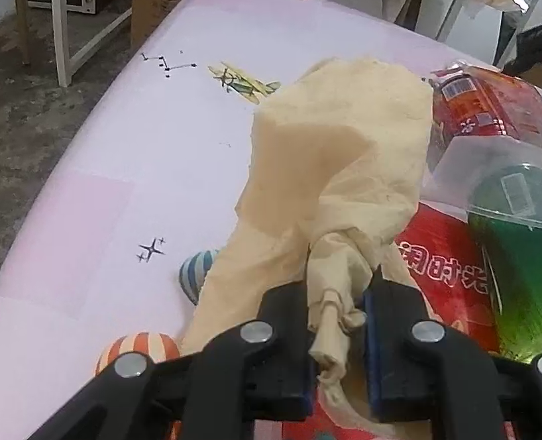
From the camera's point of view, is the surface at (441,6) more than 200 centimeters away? no
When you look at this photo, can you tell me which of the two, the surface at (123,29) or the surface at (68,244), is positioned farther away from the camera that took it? surface at (123,29)
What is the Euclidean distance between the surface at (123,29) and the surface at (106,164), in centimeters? 124.0
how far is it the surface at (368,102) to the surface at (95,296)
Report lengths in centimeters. 17.0
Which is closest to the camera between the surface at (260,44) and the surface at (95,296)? surface at (95,296)
